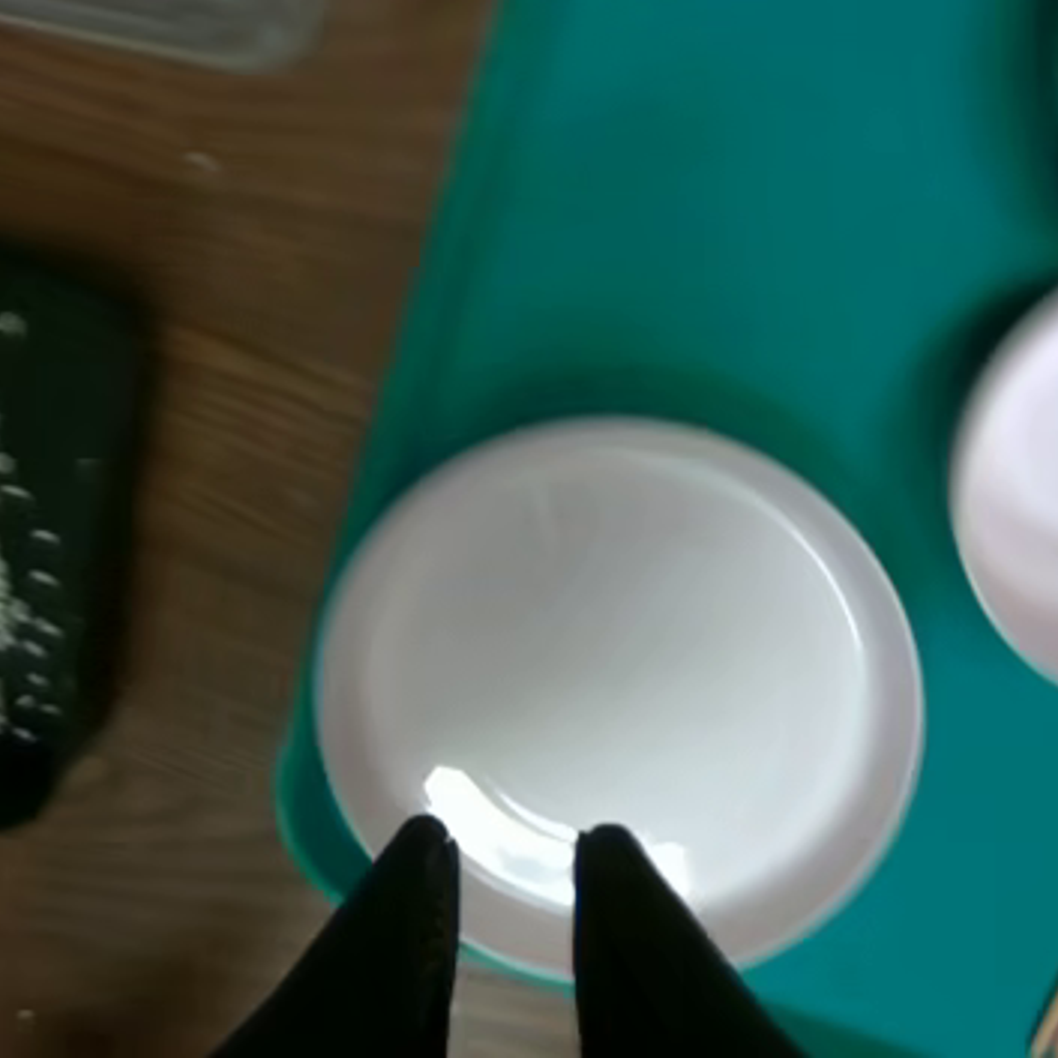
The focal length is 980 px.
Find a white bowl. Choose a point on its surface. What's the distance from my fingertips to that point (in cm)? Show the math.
Where the fingertips would meet: pixel (509, 866), depth: about 9.5 cm
White bowl: pixel (618, 651), depth: about 31.6 cm
Ahead = object depth - fingertip depth = 31.6 - 9.5 = 22.1 cm
Right of the fingertips: about 3.3 cm
Down from the fingertips: about 0.8 cm
Distance = sqrt(ahead^2 + right^2 + down^2) = sqrt(22.1^2 + 3.3^2 + 0.8^2) = 22.4 cm
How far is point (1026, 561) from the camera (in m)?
0.258
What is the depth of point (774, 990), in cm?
33.6
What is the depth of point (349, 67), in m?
0.291
